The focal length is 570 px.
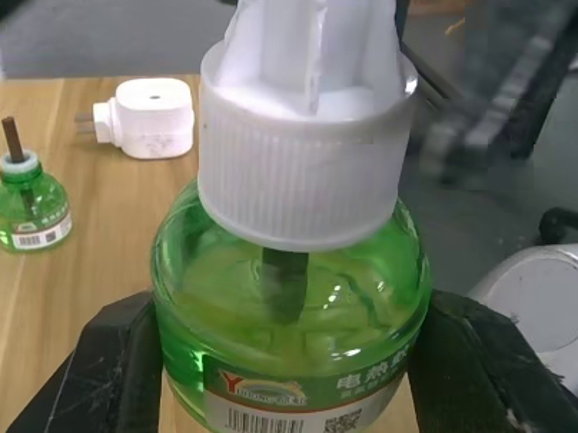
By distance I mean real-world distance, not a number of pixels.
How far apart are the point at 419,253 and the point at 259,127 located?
31 millimetres

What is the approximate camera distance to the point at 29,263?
299 mm

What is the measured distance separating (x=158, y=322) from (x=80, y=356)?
0.57 inches

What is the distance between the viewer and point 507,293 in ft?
1.072

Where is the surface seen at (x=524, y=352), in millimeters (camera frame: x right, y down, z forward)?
(29, 17, 72)

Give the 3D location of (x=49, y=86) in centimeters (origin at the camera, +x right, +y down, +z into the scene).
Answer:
(-21.5, -11.7, 49.8)

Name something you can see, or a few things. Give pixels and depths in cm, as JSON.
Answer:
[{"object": "green liquid bottle", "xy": [279, 287], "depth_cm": 7.1}]

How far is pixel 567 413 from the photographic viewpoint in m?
0.063

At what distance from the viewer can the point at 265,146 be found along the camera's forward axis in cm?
6.1

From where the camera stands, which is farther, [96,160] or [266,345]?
[96,160]

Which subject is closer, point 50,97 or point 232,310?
point 232,310

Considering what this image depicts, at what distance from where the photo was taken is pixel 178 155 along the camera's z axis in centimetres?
41.0

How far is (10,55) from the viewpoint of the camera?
0.629 m

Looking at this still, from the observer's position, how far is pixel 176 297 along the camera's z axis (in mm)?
76

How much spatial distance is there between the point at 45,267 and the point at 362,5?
0.281 meters

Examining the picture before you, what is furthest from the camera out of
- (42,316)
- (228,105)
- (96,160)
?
(96,160)

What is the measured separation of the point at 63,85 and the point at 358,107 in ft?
1.650

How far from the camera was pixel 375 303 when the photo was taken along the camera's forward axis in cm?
7.4
